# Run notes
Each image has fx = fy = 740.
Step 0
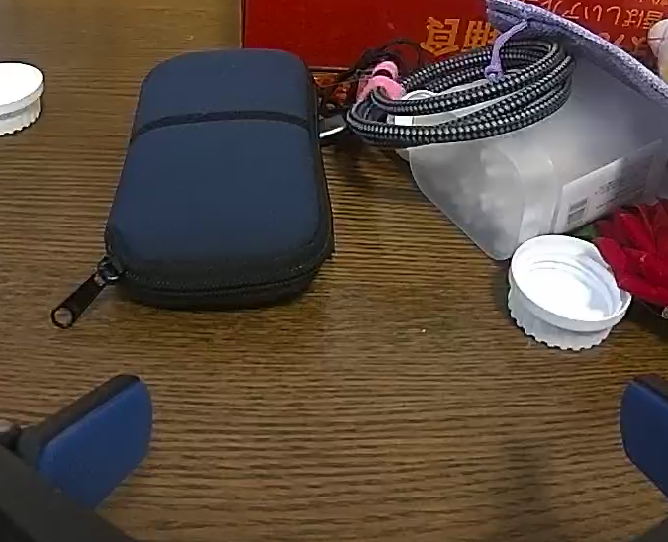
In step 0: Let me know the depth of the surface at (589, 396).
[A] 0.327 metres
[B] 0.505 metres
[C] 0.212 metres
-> C
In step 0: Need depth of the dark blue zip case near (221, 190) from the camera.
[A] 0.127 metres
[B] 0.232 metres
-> B
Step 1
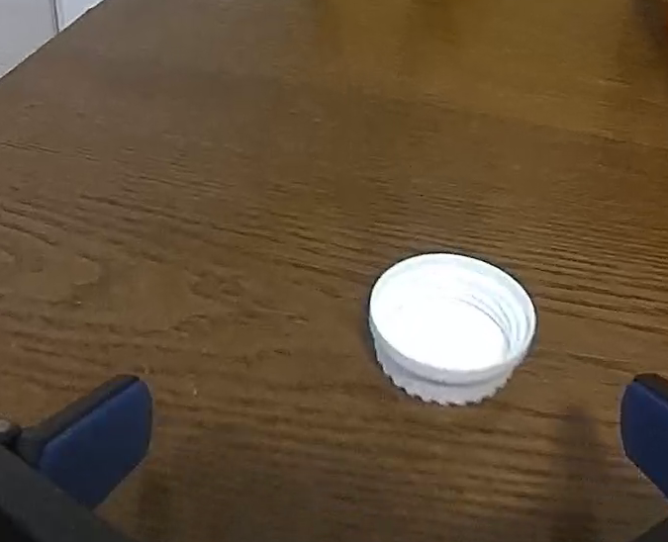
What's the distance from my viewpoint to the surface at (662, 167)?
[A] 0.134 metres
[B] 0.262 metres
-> B
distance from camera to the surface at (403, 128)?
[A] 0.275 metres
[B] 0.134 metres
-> A
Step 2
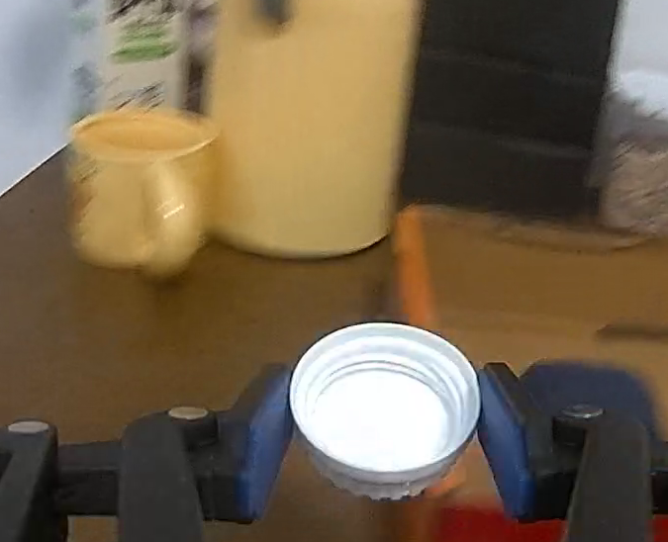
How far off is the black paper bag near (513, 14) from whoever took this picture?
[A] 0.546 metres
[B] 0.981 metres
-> A
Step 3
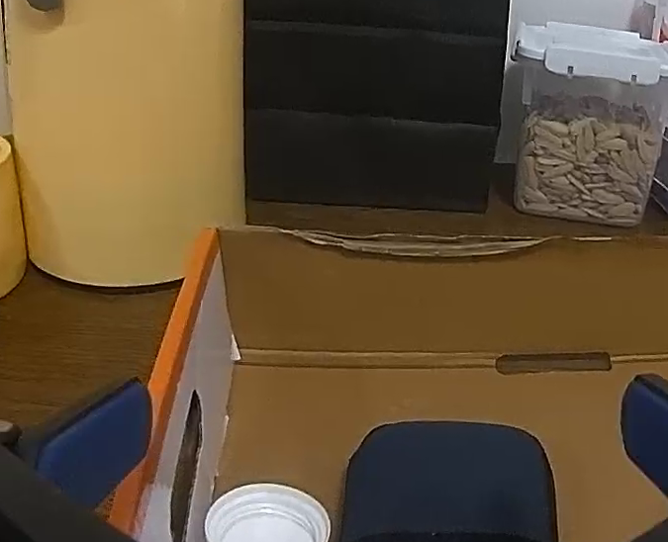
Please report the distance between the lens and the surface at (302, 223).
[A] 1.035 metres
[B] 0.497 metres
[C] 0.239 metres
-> B
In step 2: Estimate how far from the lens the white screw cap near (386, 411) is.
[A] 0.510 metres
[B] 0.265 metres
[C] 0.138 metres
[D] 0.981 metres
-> C
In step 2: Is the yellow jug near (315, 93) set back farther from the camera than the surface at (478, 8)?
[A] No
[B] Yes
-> A
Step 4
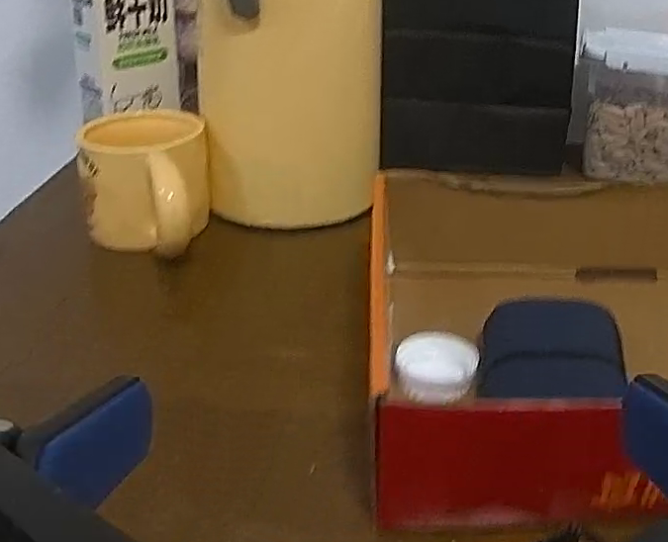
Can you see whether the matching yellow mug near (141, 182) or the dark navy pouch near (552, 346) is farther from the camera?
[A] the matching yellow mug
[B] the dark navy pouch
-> A
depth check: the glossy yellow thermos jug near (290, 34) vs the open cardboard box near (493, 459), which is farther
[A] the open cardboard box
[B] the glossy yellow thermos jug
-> B
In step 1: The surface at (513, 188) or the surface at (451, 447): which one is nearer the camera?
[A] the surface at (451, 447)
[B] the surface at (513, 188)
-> A
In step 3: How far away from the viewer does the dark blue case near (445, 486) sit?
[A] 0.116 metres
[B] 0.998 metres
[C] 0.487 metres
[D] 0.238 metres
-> D
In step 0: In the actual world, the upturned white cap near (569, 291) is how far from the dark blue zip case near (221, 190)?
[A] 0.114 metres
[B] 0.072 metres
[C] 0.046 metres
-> A
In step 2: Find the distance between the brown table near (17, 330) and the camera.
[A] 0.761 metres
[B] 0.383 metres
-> B
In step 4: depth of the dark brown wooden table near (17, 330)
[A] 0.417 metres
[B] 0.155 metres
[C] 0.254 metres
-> A
